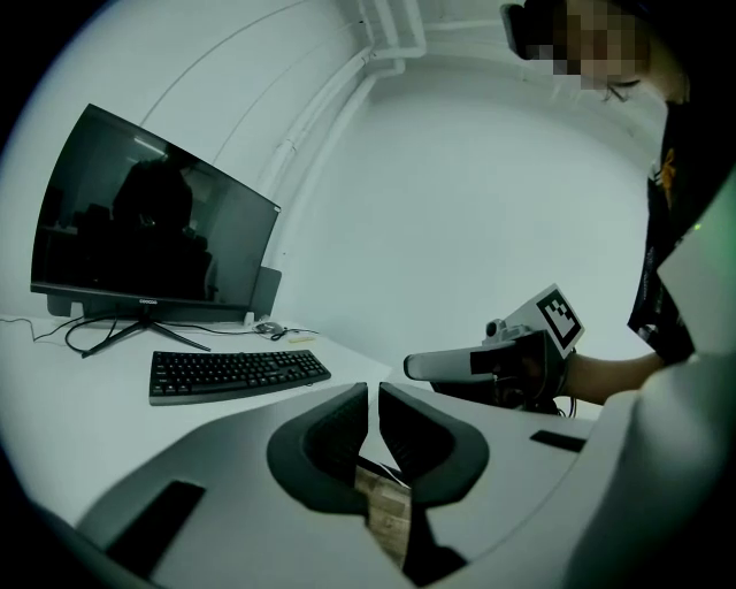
Input: depth from camera for the spot at (234, 314)
Output: 58.3 centimetres
Input: If you measured straight from the spot at (234, 314) to the spot at (489, 219) with a ruler, what would you get?
Output: 120.6 centimetres
Input: distance camera the spot at (499, 153)
Output: 69.8 centimetres
Input: is the spot at (311, 359) further away than 90 centimetres from cam
Output: No
